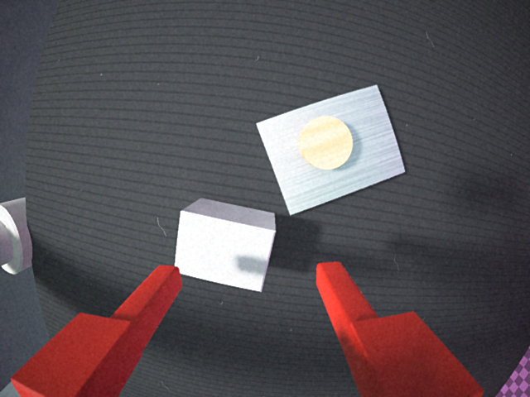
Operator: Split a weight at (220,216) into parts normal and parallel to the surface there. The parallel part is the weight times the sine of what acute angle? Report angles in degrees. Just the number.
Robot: 89
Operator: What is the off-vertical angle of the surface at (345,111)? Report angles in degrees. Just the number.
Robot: 90
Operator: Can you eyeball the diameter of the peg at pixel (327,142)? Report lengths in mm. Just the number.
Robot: 37
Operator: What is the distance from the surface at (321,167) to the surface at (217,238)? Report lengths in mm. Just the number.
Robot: 84
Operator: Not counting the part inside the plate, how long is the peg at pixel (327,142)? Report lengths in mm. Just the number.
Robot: 16
